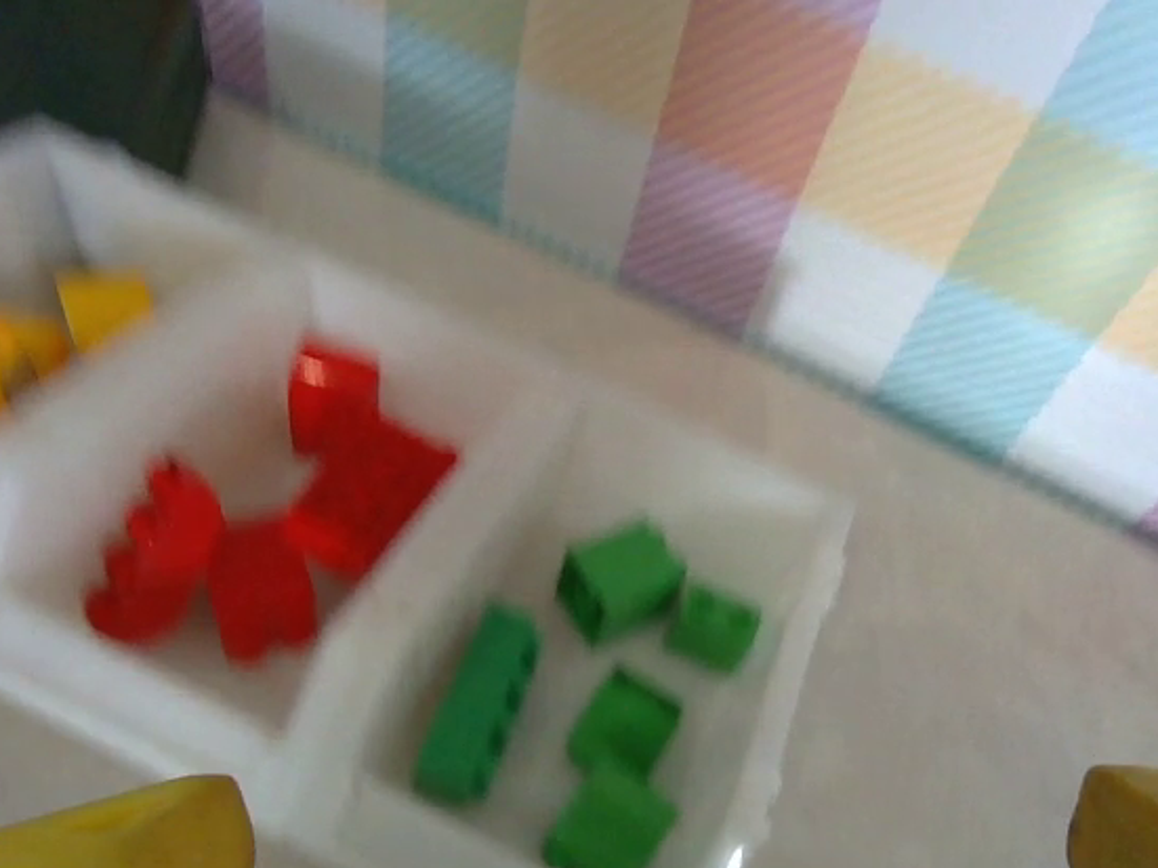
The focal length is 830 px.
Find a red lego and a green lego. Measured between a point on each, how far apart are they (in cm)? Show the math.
Red lego: at (333, 383), depth ≈ 33.1 cm
Green lego: at (478, 713), depth ≈ 27.0 cm
Gap across the image ≈ 13.7 cm
Depth gap = 33.1 - 27.0 = 6.1 cm
Straight-line distance = sqrt(gap across the image^2 + depth gap^2) = sqrt(13.7^2 + 6.1^2) = 15.0 cm
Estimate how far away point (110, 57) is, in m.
0.40
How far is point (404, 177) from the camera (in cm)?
53.7
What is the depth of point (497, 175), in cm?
51.0
